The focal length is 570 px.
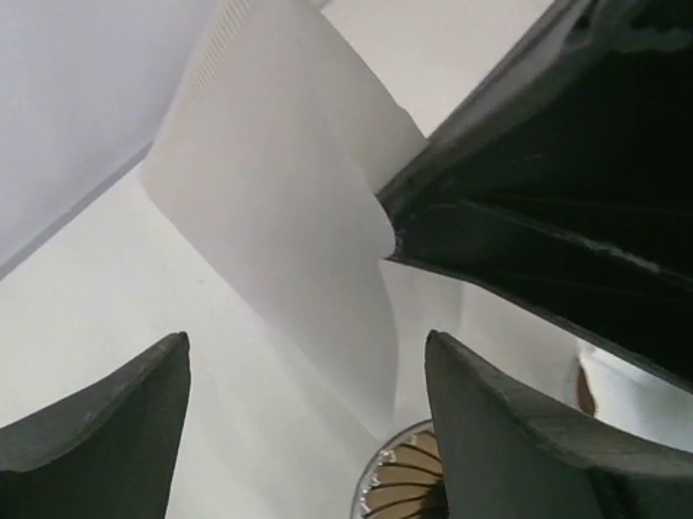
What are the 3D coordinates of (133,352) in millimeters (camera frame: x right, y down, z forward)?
(-219, 95, 571)

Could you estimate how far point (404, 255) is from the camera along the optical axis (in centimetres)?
13.4

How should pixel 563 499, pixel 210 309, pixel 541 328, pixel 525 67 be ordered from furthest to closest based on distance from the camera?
pixel 210 309
pixel 541 328
pixel 525 67
pixel 563 499

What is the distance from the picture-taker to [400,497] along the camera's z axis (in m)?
0.311

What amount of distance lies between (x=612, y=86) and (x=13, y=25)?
1.809ft

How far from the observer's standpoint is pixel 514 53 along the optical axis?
4.07 inches

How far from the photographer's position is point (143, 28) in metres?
0.560

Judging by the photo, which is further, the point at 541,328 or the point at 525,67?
the point at 541,328

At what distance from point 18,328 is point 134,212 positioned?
0.188 m

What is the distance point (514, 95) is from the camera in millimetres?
90

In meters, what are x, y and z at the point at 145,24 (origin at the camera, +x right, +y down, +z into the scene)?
(-0.199, -0.233, 0.558)

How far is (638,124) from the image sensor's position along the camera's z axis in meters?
0.082

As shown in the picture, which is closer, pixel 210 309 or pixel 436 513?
pixel 436 513

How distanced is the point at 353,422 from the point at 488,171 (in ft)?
1.372

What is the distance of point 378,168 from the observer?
5.00 inches

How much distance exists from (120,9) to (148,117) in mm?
131

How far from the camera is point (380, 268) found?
0.500 ft
